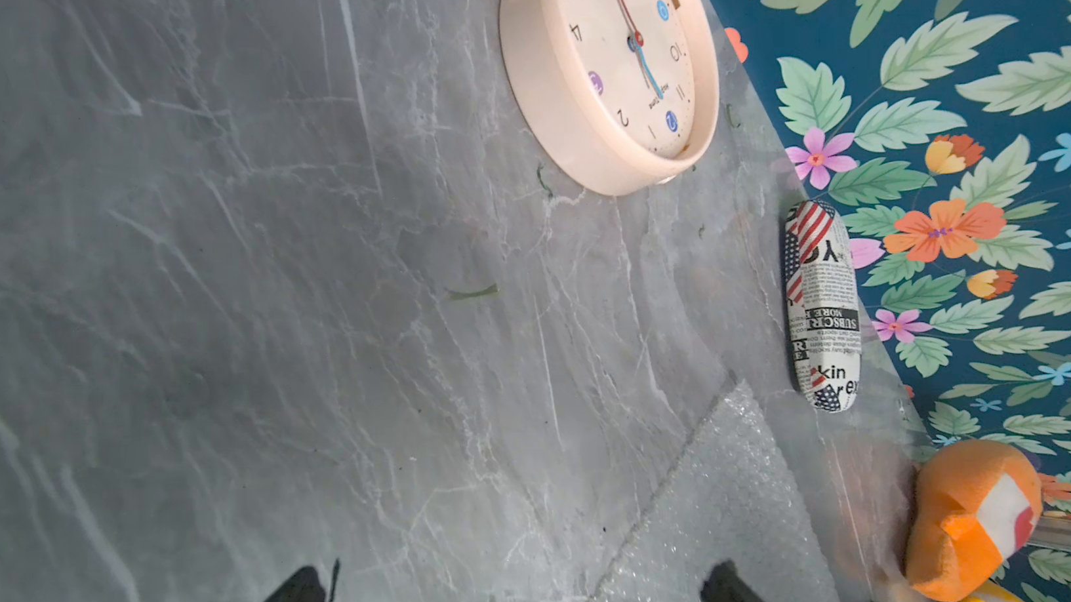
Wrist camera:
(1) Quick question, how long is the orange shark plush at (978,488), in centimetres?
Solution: 15.9 cm
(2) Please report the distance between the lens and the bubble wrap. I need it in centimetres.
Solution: 27.8 cm
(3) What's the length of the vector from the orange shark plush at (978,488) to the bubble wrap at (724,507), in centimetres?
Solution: 40.4 cm
